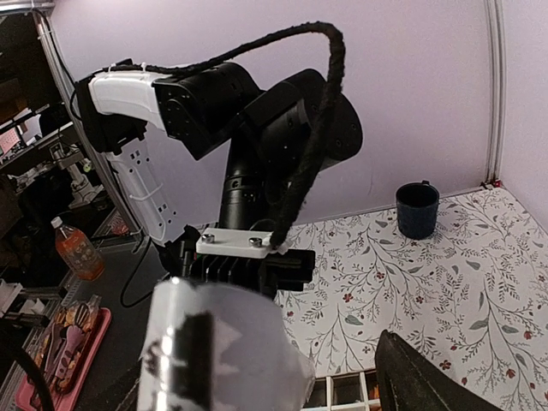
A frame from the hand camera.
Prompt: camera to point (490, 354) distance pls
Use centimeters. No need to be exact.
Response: In this image, the depth of point (490, 354) is roughly 31 cm.

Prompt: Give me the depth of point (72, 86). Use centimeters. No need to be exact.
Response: From the lens, point (72, 86) is about 57 cm away.

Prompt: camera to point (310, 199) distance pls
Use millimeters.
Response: Measured from the camera, point (310, 199) is 721 mm away.

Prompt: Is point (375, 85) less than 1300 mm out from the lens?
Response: yes

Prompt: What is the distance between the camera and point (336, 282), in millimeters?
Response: From the viewpoint of this photo, point (336, 282) is 518 mm away.

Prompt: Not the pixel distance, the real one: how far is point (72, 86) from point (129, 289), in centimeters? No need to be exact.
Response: From point (72, 86) to point (129, 289) it is 54 cm.

